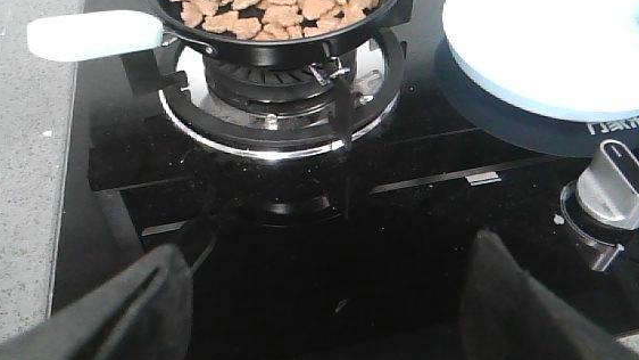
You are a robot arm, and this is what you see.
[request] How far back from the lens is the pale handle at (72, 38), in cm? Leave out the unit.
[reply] 25.3
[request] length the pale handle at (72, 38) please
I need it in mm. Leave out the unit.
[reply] 63
